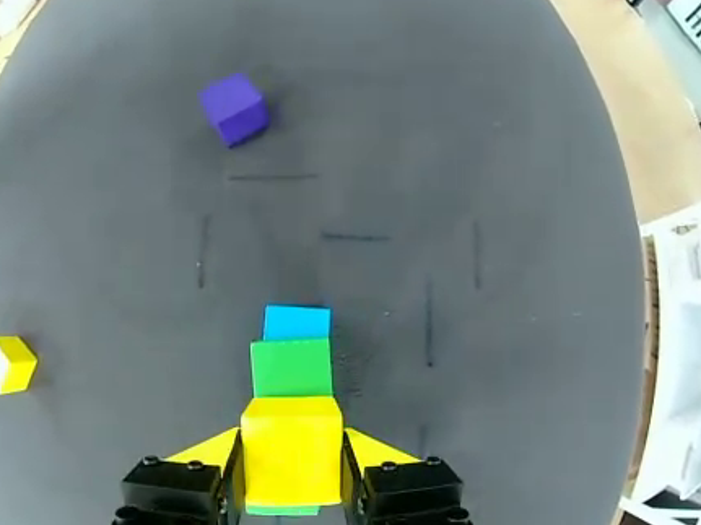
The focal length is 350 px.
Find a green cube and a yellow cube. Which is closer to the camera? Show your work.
Green cube: pixel (291, 368), depth ≈ 12.9 cm
Yellow cube: pixel (13, 360), depth ≈ 16.7 cm
Comparison: 12.9 < 16.7
Answer: green cube
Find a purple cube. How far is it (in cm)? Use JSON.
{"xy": [235, 104], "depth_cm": 16.8}
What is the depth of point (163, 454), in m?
0.18
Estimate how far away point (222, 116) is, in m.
0.17
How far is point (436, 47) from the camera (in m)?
0.20
